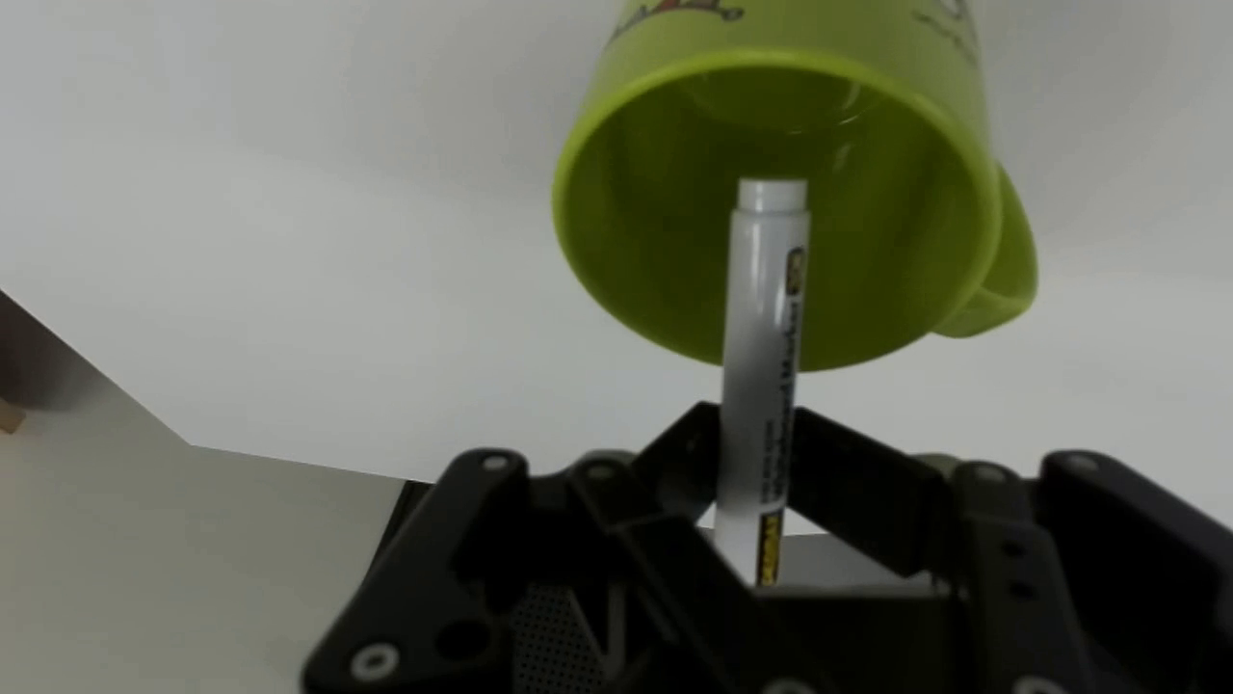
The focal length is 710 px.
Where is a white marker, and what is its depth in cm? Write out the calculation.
Position in the image: (768, 247)
Edge pixels: (723, 378), (795, 383)
Apparent size = sqrt((795 - 723)**2 + (383 - 378)**2) = 72 px
Real size ~ 1.4 cm
Depth = focal length * real size / apparent size = 710 * 1.4 / 72 = 13.8 cm
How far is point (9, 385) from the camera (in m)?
0.923
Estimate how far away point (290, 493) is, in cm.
88.6
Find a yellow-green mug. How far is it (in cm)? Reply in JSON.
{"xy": [820, 90], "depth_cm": 20.1}
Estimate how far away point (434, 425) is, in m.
0.465
